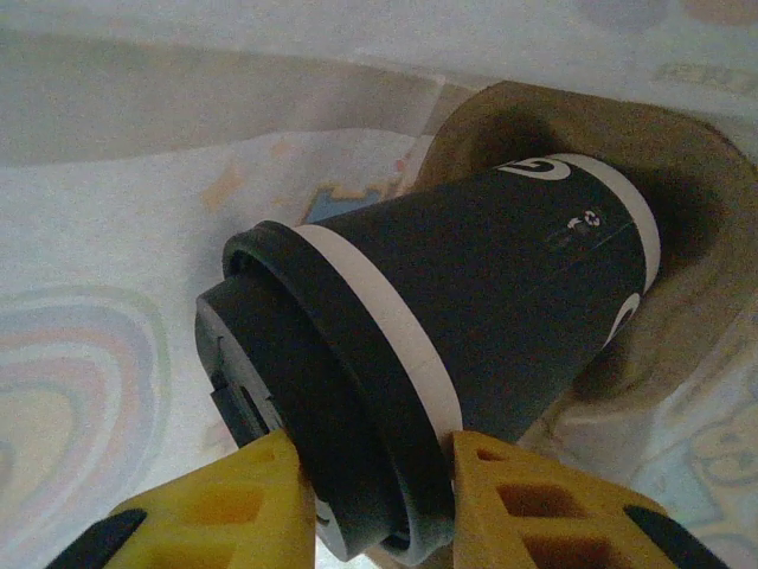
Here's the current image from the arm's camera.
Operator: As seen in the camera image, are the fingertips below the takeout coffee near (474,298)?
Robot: Yes.
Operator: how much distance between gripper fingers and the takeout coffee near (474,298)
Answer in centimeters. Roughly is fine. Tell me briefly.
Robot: 4 cm from the fingertips.
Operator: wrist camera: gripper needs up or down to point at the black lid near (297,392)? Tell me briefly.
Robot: Move up in the image.
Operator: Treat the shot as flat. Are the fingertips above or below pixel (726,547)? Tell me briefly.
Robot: In the shot, the fingertips are above pixel (726,547).
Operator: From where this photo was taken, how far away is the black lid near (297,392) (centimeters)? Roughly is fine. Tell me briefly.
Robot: Roughly 8 cm.
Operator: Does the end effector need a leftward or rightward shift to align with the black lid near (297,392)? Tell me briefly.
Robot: I'm going with left.
